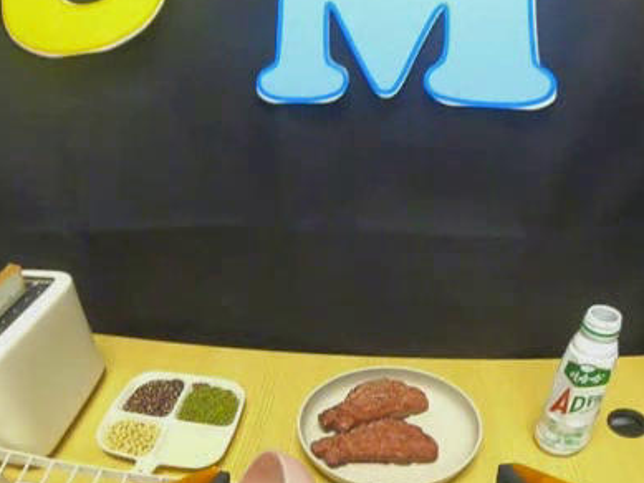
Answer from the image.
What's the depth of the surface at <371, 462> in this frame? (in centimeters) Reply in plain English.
Approximately 51.0 centimetres.
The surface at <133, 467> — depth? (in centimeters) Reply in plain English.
Approximately 50.8 centimetres.
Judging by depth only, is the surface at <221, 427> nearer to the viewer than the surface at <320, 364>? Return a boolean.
true
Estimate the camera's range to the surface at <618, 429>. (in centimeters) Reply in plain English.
It's 53.1 centimetres away.
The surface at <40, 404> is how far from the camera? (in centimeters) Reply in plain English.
I'd estimate 51.8 centimetres.
